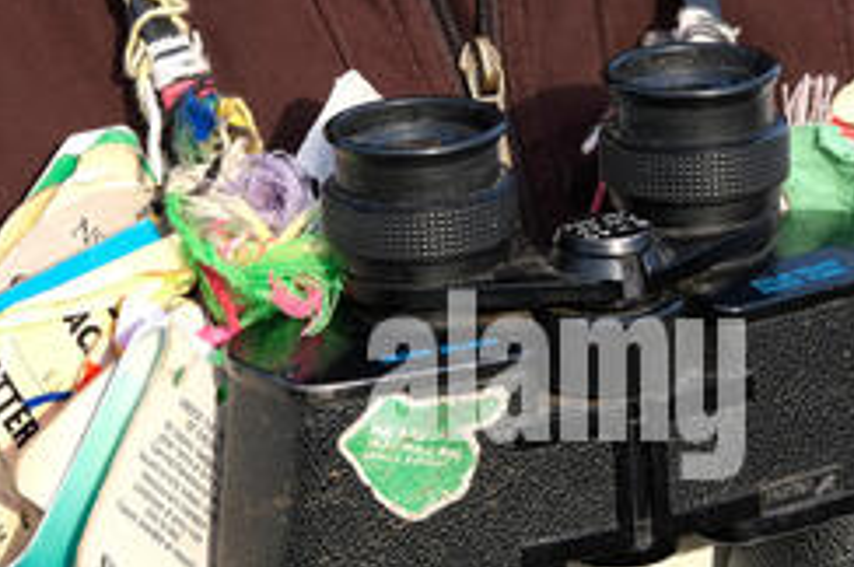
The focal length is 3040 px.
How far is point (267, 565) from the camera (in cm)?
74.7
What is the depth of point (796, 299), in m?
0.765
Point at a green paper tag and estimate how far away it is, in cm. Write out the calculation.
Pixel: (421, 449)
Edge pixels: (362, 477), (505, 407)
Size in the image = √((505 − 362)² + (477 − 407)²) = 159 px
True size ≈ 3.9 cm
Distance = focal length × true size ÷ size in the image = 3040 × 3.9 ÷ 159 = 74.6 cm
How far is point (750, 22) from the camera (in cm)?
87.5
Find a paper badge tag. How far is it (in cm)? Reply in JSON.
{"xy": [159, 498], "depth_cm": 76.9}
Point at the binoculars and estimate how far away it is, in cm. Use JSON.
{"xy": [561, 428], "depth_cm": 75.3}
